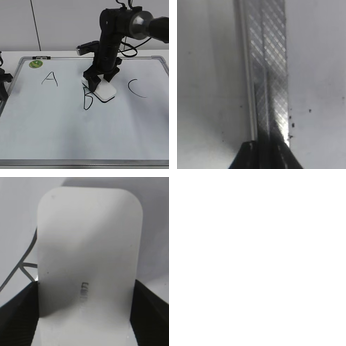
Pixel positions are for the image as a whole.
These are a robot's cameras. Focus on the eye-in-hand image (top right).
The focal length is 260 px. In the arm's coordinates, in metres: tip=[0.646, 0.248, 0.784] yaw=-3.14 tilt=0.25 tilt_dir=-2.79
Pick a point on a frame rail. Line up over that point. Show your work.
Frame rail: at (268, 55)
Going straight down, the gripper lands at: (260, 161)
Error right in the image ~ 0.003 m
Error up in the image ~ 0.049 m
Image right, in the arm's axes = (cos(yaw), sin(yaw)) = (cos(-3.14), sin(-3.14)) = (-1.000, -0.002)
Image up, in the arm's axes = (-sin(yaw), cos(yaw)) = (0.002, -1.000)
Move = error right * image right + error up * image up = 0.003 * (-1.000, -0.002) + 0.049 * (0.002, -1.000) = (-0.003, -0.049) m
Goal = tip + move = (0.646, 0.248) + (-0.003, -0.049) = (0.643, 0.199) m
Distance to move = sqrt((-0.003)**2 + (-0.049)**2) = 0.049 m
Lined up before moving (within 0.02 m)? 0.049 >= 0.02, so no
